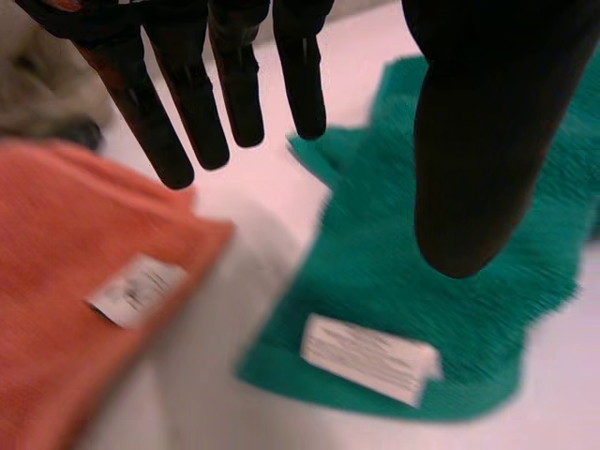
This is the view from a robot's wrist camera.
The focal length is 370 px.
distance camera to the white label at (x=370, y=358) (centimetres): 17.0
measured depth of the surface at (x=294, y=386) (centimetres): 17.1
distance camera to the surface at (x=97, y=368) (centimetres): 17.0
the surface at (x=69, y=230) camera depth (centimetres): 24.4
